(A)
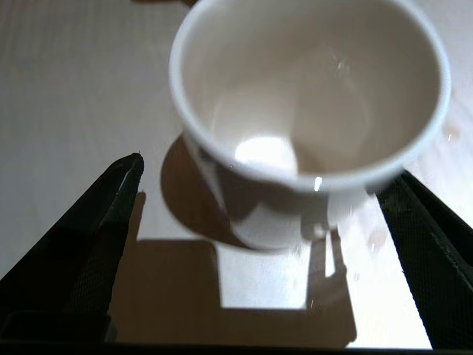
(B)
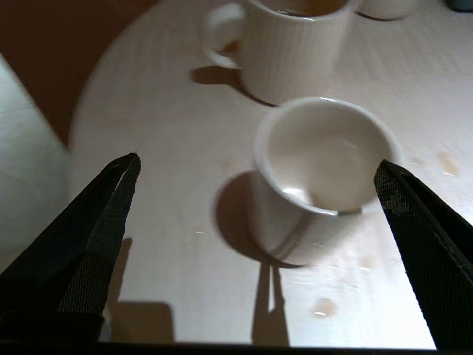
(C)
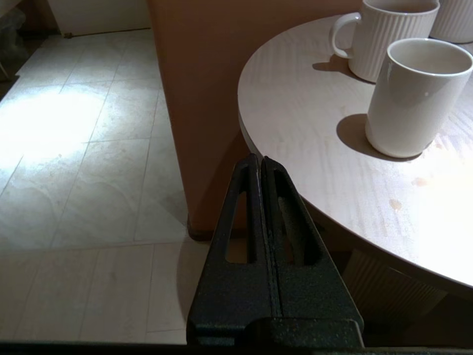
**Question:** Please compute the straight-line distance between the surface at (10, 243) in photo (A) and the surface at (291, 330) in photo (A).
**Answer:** It comes to 16.8 centimetres.

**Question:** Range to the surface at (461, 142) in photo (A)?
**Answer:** It's about 21.6 centimetres away.

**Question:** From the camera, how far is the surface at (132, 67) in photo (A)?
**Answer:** Looks like 24.0 centimetres.

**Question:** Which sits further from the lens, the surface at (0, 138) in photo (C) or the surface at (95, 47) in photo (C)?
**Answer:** the surface at (95, 47) in photo (C)

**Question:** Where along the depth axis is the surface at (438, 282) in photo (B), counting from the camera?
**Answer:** Around 8.5 centimetres.

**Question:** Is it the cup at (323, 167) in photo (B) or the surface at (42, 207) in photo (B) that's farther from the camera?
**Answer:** It would be the surface at (42, 207) in photo (B).

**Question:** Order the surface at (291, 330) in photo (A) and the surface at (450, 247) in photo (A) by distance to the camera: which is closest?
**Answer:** The closer one is the surface at (450, 247) in photo (A).

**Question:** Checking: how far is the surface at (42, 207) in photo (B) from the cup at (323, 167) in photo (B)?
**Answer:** Straight line: 111.1 centimetres.

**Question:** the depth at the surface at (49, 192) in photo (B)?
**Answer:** Looks like 110.9 centimetres.

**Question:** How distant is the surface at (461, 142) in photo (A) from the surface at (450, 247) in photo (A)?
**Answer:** Straight line: 17.0 centimetres.

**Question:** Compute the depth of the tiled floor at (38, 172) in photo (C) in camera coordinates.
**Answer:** Its depth is about 140.9 centimetres.

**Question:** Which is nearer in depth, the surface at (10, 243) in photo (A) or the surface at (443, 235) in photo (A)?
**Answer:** The surface at (443, 235) in photo (A) is the nearer one.

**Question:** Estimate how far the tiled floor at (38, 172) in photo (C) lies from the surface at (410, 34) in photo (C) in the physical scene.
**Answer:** Around 149.9 centimetres.

